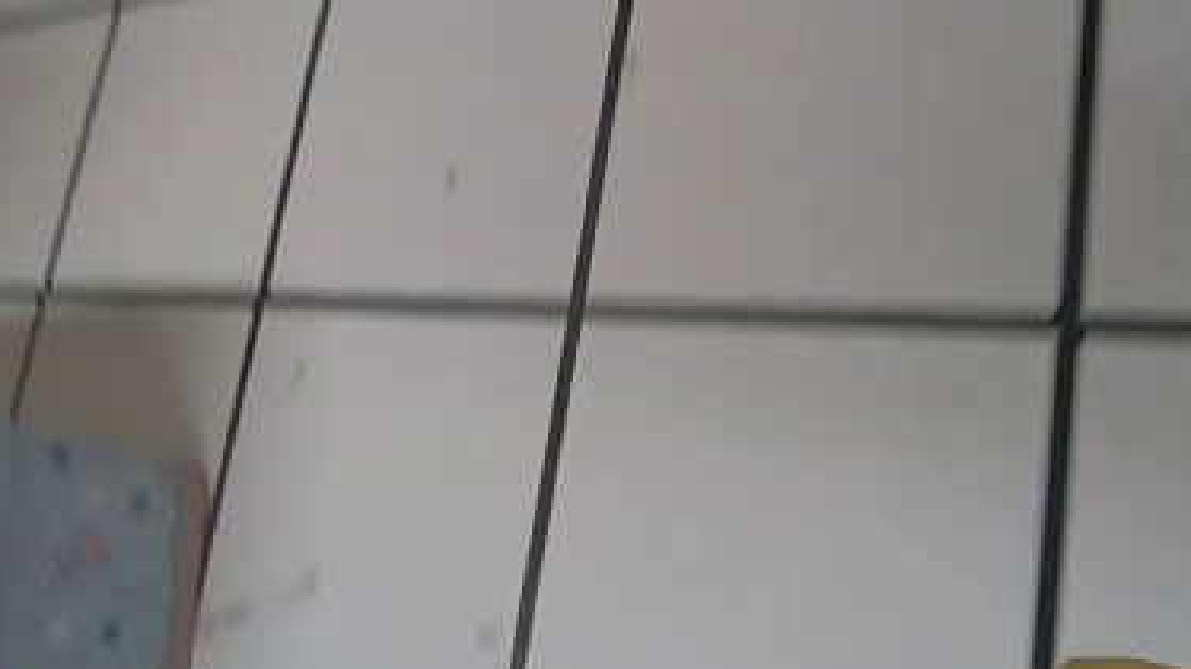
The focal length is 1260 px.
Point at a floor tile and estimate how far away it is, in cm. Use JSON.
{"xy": [794, 511], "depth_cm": 23.0}
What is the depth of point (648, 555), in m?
0.245
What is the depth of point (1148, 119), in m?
0.213
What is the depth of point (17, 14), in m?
0.453
